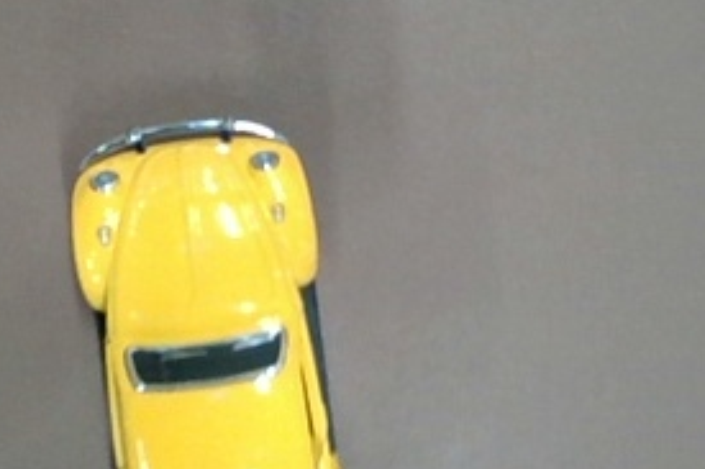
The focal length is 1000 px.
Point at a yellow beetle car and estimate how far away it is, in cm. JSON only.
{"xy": [190, 211], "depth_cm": 17.9}
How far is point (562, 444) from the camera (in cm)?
21.9
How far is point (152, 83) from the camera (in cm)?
20.4
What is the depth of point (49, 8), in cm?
20.1
